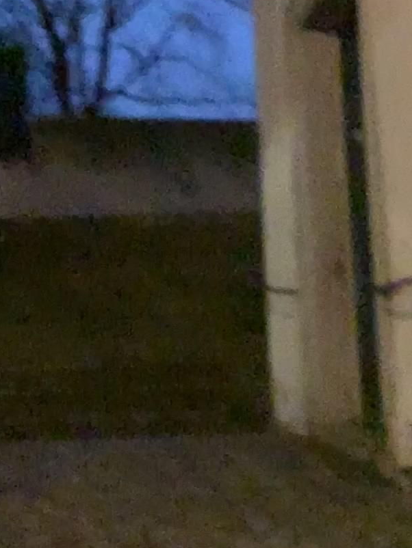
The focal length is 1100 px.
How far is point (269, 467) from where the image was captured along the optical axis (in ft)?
15.8

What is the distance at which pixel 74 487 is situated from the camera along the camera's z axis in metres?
4.49

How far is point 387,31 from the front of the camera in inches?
173

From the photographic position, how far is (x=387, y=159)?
4411 millimetres

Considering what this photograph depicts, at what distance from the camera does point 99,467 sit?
4956mm

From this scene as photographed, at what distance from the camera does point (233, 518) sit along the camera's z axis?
3.72 meters
